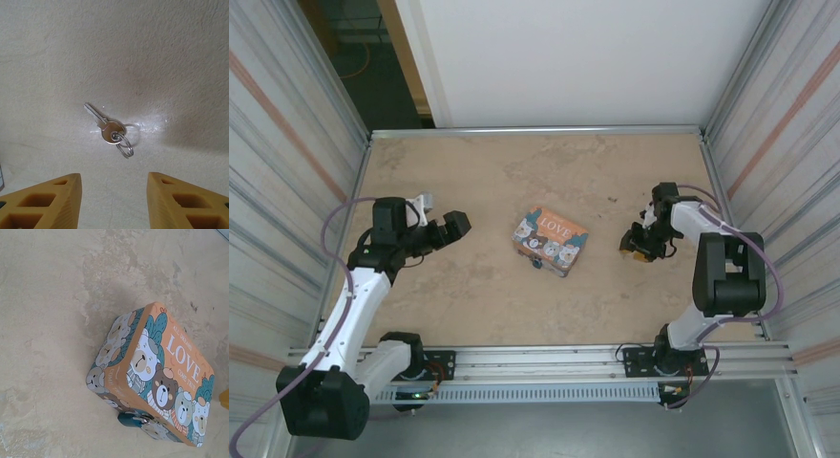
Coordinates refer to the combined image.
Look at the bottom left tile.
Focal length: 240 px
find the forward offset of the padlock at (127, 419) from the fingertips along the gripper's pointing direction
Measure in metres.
That'd be 0.179 metres.
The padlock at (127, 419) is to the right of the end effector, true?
Yes
